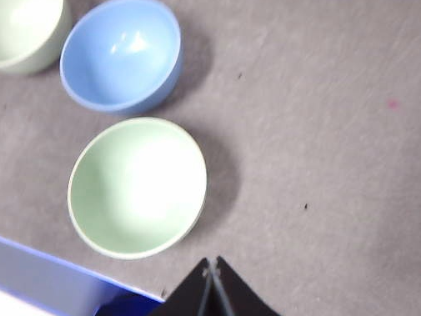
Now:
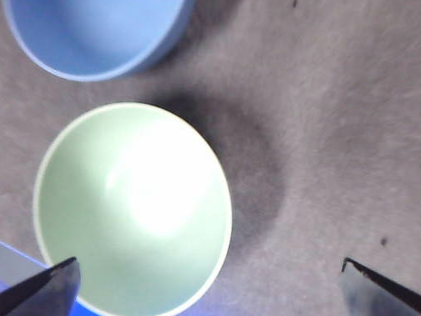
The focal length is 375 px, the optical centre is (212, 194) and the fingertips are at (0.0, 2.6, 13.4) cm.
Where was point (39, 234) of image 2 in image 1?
[71, 213]
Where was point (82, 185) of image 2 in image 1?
[99, 185]
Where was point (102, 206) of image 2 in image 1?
[111, 203]
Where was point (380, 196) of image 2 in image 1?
[300, 178]
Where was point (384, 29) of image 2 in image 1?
[292, 86]
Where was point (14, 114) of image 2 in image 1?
[46, 151]
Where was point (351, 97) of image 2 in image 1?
[277, 122]
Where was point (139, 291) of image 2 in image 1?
[128, 245]
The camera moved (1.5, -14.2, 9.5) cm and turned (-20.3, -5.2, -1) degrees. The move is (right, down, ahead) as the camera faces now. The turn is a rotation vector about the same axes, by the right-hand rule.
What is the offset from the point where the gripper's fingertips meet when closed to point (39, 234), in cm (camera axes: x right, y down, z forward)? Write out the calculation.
Same point in image 1: (71, 213)
Lens distortion: small
Corrected for the turn = (71, 213) rotated by (20.3, 5.2, 1) degrees = (104, 76)
Shift in y = 76 - 234 = -158 px
Pixels from centre = 76 - 194 = -118 px
Depth = (focal length * move down - pixels from centre * move ahead) / shift = (375 * (-14.2) - (-118) * 9.5) / (-158) = (-5325 - (-1121)) / (-158) = -4204 / (-158) = 26.6 cm
Right of the camera = (x - centre x) * depth / focal length = (39 - 212) * 26.6 / 375 = -12.3 cm
Down from the camera = (y - centre y) * depth / focal length = (234 - 194) * 26.6 / 375 = 2.8 cm
Offset = (right, down, depth) - fingertips = (-12.3, 2.8, 26.6) - (0.0, 2.6, 13.4) = (-12.3, 0.2, 13.2) cm
Would closing now pinch that exact spot? no
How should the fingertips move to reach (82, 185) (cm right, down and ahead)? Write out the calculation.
Same point in image 1: (99, 185)
Lens distortion: small
Corrected for the turn = (99, 185) rotated by (20.3, 5.2, 1) degrees = (130, 45)
Shift in y = 45 - 185 = -140 px
Pixels from centre = 45 - 194 = -149 px
Depth = (focal length * move down - pixels from centre * move ahead) / shift = (375 * (-14.2) - (-149) * 9.5) / (-140) = (-5325 - (-1415.5)) / (-140) = -3909.5 / (-140) = 27.9 cm
Right of the camera = (x - centre x) * depth / focal length = (82 - 212) * 27.9 / 375 = -9.7 cm
Down from the camera = (y - centre y) * depth / focal length = (185 - 194) * 27.9 / 375 = -0.7 cm
Offset = (right, down, depth) - fingertips = (-9.7, -0.7, 27.9) - (0.0, 2.6, 13.4) = (-9.7, -3.3, 14.5) cm
Would closing now pinch that exact spot? no
